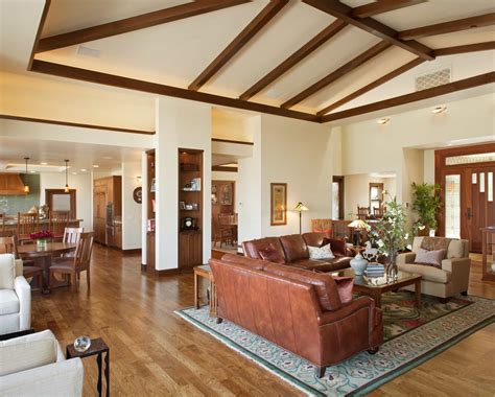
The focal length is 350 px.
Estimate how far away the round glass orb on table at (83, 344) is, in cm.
210.5
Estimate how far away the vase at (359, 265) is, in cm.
478.5
